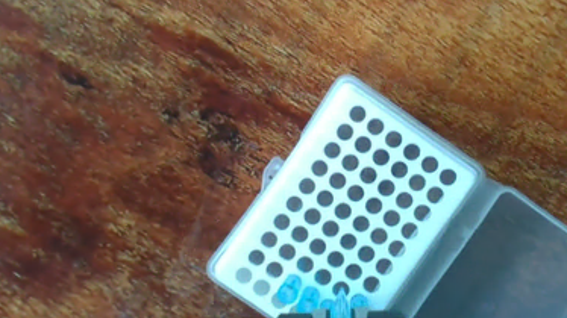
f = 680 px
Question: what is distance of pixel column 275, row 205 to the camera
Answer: about 33.1 cm

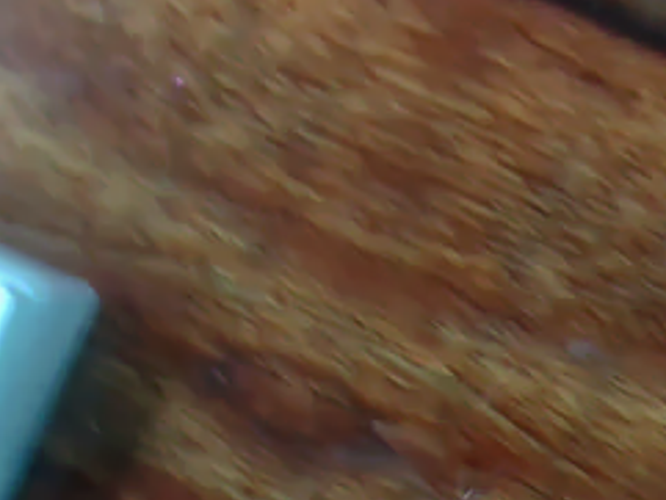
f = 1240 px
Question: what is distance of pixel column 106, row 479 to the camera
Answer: about 42.1 cm

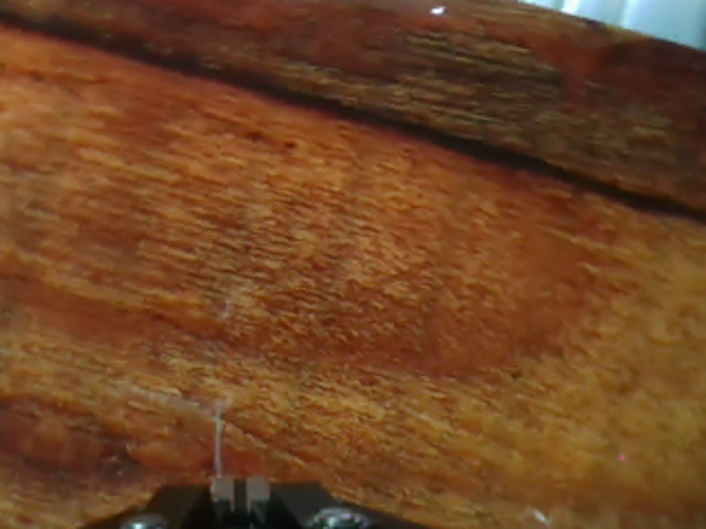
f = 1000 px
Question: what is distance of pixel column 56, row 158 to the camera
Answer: about 38.6 cm

